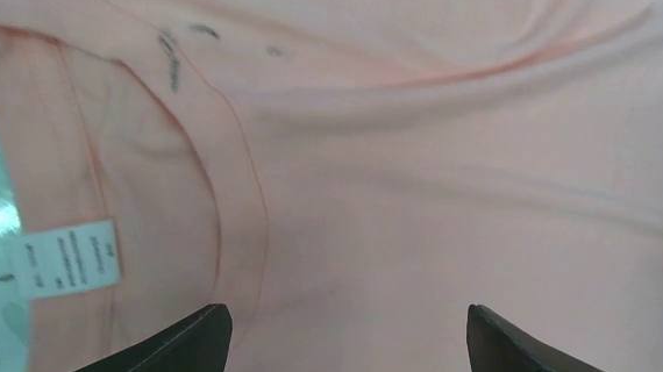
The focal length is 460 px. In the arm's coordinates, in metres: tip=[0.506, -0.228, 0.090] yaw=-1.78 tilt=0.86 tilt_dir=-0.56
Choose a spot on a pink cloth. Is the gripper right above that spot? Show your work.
Pink cloth: at (353, 148)
Going straight down, the gripper lands at: (294, 282)
Error right in the image: about 0.029 m
Error up in the image: about 0.064 m
Image right, in the arm's axes = (cos(yaw), sin(yaw)) = (cos(-1.78), sin(-1.78)) = (-0.208, -0.978)
Image up, in the arm's axes = (-sin(yaw), cos(yaw)) = (0.978, -0.208)
Move = error right * image right + error up * image up = 0.029 * (-0.208, -0.978) + 0.064 * (0.978, -0.208) = (0.057, -0.042) m
Target = tip + move = (0.506, -0.228) + (0.057, -0.042) = (0.563, -0.270) m
Length of the move = sqrt(0.057^2 + (-0.042)^2) = 0.071 m
Lined up (within 0.02 m)? 0.071 >= 0.02, so no
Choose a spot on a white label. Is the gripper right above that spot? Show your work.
White label: at (68, 260)
Going straight down, the gripper lands at: (294, 282)
Error right in the image: about -0.092 m
Error up in the image: about 0.013 m
Image right, in the arm's axes = (cos(yaw), sin(yaw)) = (cos(-1.78), sin(-1.78)) = (-0.208, -0.978)
Image up, in the arm's axes = (-sin(yaw), cos(yaw)) = (0.978, -0.208)
Move = error right * image right + error up * image up = -0.092 * (-0.208, -0.978) + 0.013 * (0.978, -0.208) = (0.032, 0.087) m
Target = tip + move = (0.506, -0.228) + (0.032, 0.087) = (0.538, -0.141) m
Length of the move = sqrt(0.032^2 + 0.087^2) = 0.093 m
Lined up (within 0.02 m)? 0.093 >= 0.02, so no
